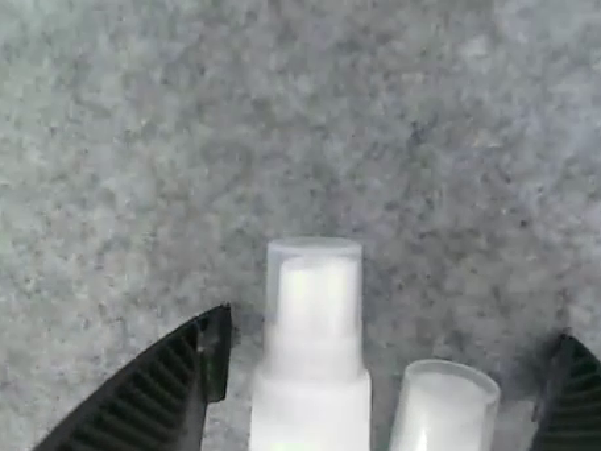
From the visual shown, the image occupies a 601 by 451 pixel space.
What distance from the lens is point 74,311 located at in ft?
0.496

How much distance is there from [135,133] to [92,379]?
0.065 meters

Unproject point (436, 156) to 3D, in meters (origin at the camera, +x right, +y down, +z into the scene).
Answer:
(0.029, -0.015, 0.125)

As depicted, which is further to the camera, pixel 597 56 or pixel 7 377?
pixel 7 377

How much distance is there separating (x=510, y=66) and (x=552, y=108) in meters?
0.012

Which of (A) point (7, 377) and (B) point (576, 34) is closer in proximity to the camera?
(B) point (576, 34)

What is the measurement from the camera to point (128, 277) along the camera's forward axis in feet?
0.480

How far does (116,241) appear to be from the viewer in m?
0.145

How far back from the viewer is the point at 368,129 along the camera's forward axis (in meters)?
0.126

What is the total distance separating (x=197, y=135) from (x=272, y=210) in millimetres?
24

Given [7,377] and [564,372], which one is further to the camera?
[7,377]

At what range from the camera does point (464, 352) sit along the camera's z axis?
5.29 inches

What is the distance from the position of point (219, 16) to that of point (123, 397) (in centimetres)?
7.9

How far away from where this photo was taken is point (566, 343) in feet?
0.404

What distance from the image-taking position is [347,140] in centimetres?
12.7

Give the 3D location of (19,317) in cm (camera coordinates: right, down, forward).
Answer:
(-7.3, 2.4, 15.5)

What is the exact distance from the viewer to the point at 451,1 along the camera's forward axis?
0.388ft

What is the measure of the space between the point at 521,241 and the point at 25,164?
117 mm

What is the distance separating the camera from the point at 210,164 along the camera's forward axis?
0.441ft

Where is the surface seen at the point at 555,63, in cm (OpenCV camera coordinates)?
(5.0, -3.2, 11.8)

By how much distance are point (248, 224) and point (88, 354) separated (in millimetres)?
57
